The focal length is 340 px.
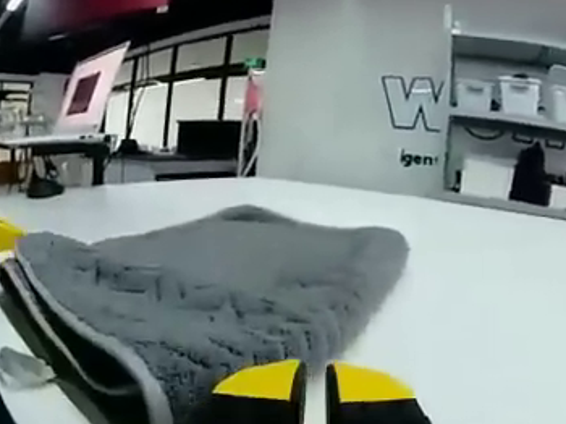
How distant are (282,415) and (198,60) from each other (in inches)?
188.00

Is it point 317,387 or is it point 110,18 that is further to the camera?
point 110,18

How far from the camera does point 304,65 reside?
9.393 feet

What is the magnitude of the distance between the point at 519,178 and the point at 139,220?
8.093 ft

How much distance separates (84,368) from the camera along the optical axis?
121mm

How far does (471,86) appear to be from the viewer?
2.00 m

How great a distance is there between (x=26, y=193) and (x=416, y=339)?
763 mm

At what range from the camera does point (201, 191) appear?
84.0 centimetres

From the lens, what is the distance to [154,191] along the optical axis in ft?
2.60

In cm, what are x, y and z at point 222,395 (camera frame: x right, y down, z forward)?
(-1.7, 5.0, 8.3)

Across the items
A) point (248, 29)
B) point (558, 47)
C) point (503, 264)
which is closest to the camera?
point (503, 264)

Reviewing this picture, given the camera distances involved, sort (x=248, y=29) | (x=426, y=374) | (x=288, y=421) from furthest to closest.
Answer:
(x=248, y=29)
(x=426, y=374)
(x=288, y=421)

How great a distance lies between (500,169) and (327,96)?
155.7cm

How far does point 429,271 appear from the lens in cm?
35.4

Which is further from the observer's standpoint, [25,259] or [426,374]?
[25,259]

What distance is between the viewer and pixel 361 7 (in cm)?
270.9

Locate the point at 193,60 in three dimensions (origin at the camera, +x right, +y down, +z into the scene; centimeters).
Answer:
(-125.2, -206.0, 424.8)

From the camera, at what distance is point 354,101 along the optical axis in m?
2.85

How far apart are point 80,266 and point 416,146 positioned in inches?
111.32

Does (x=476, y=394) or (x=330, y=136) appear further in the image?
(x=330, y=136)

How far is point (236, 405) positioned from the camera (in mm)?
78

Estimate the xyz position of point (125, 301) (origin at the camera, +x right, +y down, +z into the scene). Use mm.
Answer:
(-90, 51, 175)

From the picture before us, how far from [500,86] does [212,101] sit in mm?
3356
